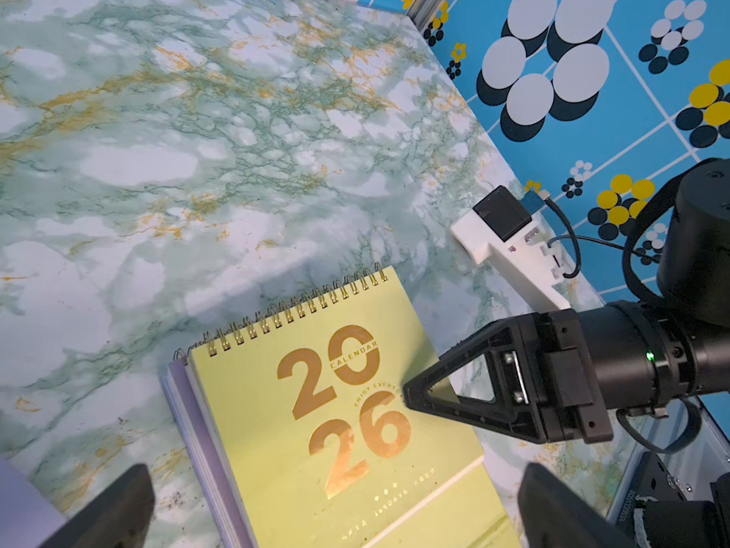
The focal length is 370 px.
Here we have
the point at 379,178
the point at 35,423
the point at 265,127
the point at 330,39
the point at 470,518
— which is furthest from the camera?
the point at 330,39

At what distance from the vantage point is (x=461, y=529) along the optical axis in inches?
9.91

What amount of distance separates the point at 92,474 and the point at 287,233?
215mm

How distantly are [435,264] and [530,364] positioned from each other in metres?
0.215

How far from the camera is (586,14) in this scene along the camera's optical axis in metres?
0.610

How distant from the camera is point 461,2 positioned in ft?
2.394

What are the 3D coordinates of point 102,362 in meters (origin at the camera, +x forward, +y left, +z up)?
(0.215, 0.161, -0.051)

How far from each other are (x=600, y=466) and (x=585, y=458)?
26 mm

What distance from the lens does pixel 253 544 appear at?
0.658 feet

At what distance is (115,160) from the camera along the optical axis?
272mm

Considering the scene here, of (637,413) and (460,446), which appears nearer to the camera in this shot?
(637,413)

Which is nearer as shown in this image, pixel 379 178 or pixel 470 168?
pixel 379 178

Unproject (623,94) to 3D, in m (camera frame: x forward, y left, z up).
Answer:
(0.608, -0.388, 0.255)

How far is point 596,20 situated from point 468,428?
633 millimetres

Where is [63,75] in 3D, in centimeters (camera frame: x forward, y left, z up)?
(27.7, 24.3, 14.9)

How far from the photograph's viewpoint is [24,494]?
172 millimetres

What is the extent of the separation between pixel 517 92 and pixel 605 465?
0.568 m

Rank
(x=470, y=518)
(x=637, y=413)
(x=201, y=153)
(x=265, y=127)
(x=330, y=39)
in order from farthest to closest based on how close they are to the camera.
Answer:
(x=330, y=39), (x=265, y=127), (x=201, y=153), (x=470, y=518), (x=637, y=413)

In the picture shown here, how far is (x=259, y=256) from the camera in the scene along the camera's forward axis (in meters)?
0.309

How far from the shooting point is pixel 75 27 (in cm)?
30.1

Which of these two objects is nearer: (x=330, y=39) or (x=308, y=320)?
(x=308, y=320)

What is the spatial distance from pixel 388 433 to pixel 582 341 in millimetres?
124

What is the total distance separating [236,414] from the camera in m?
0.211
